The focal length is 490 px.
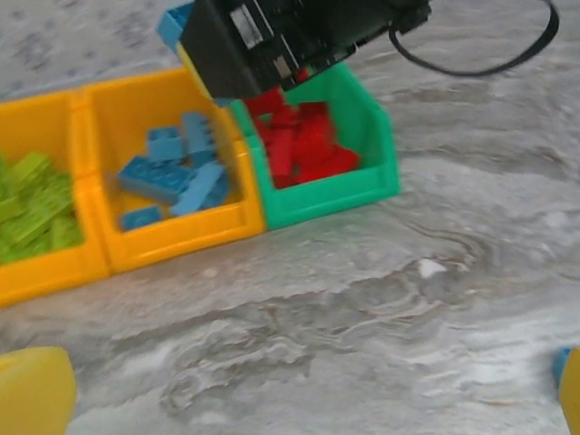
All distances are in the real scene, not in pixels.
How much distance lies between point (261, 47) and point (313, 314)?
0.21 m

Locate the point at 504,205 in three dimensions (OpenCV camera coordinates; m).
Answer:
(0.197, -0.012, 0.441)

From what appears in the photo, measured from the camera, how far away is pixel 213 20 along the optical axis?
0.23m

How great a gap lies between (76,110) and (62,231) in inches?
4.10

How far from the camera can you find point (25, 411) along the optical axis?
0.273 feet

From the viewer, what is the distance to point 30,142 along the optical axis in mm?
456

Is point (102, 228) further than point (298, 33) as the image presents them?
Yes

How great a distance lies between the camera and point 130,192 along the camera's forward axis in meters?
0.45

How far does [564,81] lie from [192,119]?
17.31 inches

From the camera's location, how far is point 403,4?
20.8 cm

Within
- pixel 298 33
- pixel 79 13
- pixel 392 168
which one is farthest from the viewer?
pixel 79 13

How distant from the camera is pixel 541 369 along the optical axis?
341 millimetres

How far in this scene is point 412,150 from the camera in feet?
1.62

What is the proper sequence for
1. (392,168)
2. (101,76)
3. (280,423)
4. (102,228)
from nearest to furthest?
1. (280,423)
2. (102,228)
3. (392,168)
4. (101,76)

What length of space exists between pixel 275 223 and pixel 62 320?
0.18 meters

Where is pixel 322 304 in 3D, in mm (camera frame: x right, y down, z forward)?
(25, 67, 381)

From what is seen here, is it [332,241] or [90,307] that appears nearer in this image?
[90,307]

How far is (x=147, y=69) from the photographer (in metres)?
0.61

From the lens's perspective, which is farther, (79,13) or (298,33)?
(79,13)

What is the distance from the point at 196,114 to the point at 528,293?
341 mm

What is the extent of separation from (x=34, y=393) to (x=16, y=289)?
314mm

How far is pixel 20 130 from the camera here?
444 millimetres

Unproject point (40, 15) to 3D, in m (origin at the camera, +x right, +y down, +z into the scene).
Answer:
(-0.282, -0.229, 0.549)
